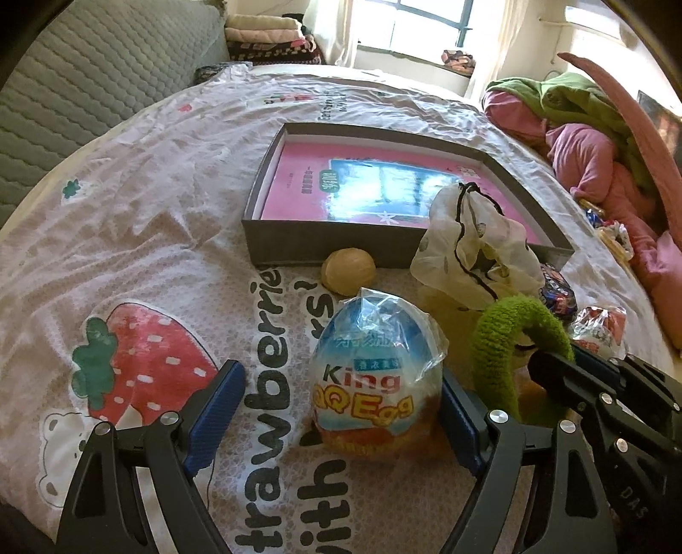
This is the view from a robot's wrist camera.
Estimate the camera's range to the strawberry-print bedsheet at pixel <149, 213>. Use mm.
188 millimeters.
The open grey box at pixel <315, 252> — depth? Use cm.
16.9 centimeters.
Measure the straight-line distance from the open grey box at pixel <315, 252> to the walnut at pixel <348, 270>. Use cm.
3.0 centimeters.
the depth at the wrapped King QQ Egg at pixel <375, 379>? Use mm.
78 millimeters.
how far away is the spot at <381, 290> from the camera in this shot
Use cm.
16.6 centimeters.
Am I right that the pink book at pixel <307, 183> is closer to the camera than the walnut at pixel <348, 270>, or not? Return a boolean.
False
